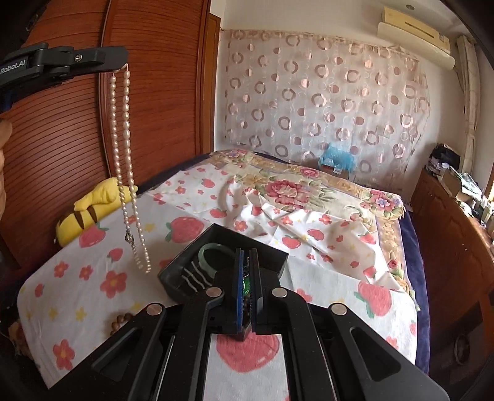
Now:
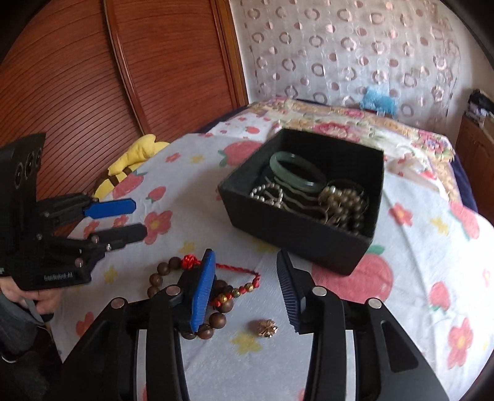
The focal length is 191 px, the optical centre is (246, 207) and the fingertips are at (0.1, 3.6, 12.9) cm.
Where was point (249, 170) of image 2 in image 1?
[183, 259]
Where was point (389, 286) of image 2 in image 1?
[274, 352]
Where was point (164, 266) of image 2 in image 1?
[121, 317]
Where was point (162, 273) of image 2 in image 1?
[120, 322]
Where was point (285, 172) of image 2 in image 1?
[206, 265]
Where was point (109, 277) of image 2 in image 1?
[80, 315]
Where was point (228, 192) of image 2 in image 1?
[163, 282]
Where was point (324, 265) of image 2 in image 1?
[225, 334]
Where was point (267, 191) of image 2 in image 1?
[193, 274]
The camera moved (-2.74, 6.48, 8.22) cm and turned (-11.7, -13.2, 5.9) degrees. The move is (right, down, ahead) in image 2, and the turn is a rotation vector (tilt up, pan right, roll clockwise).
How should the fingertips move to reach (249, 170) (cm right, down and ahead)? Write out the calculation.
In image 1: (183, 259)
Lens distortion: too large to triangulate
Estimated depth ≈ 19.1 cm
Right of the camera = (x − centre x) × depth / focal length = (249 − 246) × 19.1 / 191 = 0.3 cm
Down from the camera = (y − centre y) × depth / focal length = (170 − 207) × 19.1 / 191 = -3.7 cm
Offset = (right, down, depth) − fingertips = (0.3, -3.7, 19.1) − (0.1, 3.6, 12.9) = (0.2, -7.3, 6.2) cm
Between the fingers? no
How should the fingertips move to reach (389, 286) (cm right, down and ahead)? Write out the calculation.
In image 1: (274, 352)
Lens distortion: too large to triangulate
Estimated depth ≈ 12.0 cm
Right of the camera ≈ 12.4 cm
Down from the camera ≈ 6.8 cm
Offset = (right, down, depth) − fingertips = (12.4, 6.8, 12.0) − (0.1, 3.6, 12.9) = (12.3, 3.2, -0.9) cm
Between the fingers? no
